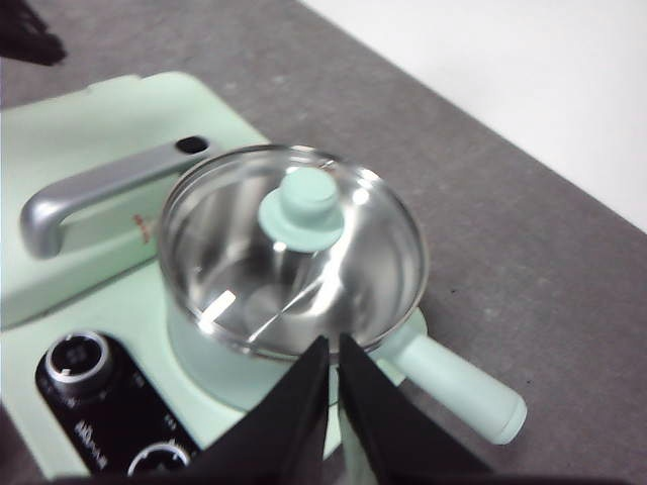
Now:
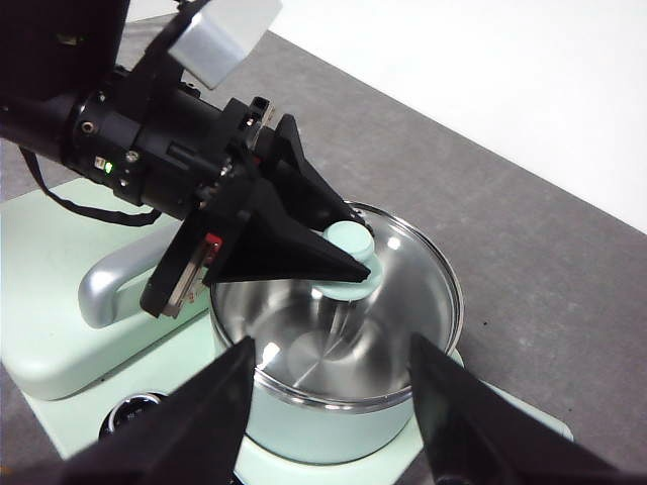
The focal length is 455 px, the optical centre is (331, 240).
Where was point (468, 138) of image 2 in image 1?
[456, 105]
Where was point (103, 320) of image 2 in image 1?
[47, 252]
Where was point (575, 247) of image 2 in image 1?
[551, 223]
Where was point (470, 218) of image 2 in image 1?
[449, 186]
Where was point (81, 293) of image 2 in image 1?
[22, 221]
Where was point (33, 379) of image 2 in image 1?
out of view
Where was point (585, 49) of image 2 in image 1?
[584, 18]
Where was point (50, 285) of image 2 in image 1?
out of view
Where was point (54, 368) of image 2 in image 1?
out of view
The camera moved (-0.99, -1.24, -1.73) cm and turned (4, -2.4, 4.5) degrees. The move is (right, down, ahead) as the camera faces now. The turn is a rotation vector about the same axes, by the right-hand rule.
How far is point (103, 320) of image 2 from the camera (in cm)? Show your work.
Same point in image 1: (47, 252)
Lens distortion: small
With the camera's turn undone = (47, 252) rotated by (-4, 2.4, -4.5) degrees = (74, 304)
Parallax in x = 74 - 103 = -29 px
Pixels from centre = 74 - 331 = -257 px
Depth = (focal length * move right - pixels from centre * move ahead) / parallax = (455 * (-0.99) - (-257) * (-1.73)) / (-29) = (-450.45 - 444.61) / (-29) = -895.06 / (-29) = 30.9 cm
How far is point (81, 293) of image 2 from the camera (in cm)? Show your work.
Same point in image 1: (22, 221)
Lens distortion: small
With the camera's turn undone = (22, 221) rotated by (-4, 2.4, -4.5) degrees = (49, 276)
Parallax in x = 49 - 81 = -32 px
Pixels from centre = 49 - 331 = -282 px
Depth = (focal length * move right - pixels from centre * move ahead) / parallax = (455 * (-0.99) - (-282) * (-1.73)) / (-32) = (-450.45 - 487.86) / (-32) = -938.31 / (-32) = 29.3 cm
